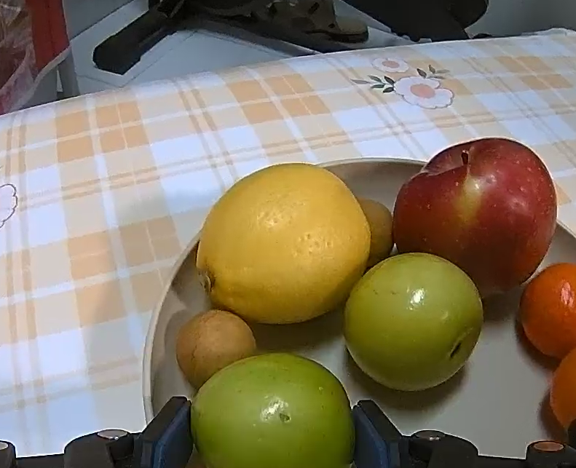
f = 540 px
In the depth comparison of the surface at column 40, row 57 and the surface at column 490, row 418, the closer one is the surface at column 490, row 418.
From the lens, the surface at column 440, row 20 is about 103.3 centimetres away.
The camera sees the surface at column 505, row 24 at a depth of 122.3 centimetres.
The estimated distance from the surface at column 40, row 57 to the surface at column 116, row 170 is 68.4 centimetres.
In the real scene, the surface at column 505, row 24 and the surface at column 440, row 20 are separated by 31.2 centimetres, point to point.
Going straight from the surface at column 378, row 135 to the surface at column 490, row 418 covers 16.7 centimetres.
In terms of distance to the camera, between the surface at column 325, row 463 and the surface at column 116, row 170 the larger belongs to the surface at column 116, row 170.
